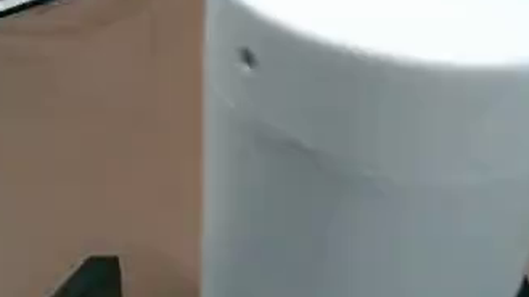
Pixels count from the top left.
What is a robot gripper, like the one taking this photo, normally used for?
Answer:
Grasping and moving objects
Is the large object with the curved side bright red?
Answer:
No, it is white or pale grey.
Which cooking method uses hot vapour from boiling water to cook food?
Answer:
Steaming
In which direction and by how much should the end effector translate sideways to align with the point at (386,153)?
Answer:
right: 15 mm
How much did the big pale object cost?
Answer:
Can't tell from the photo
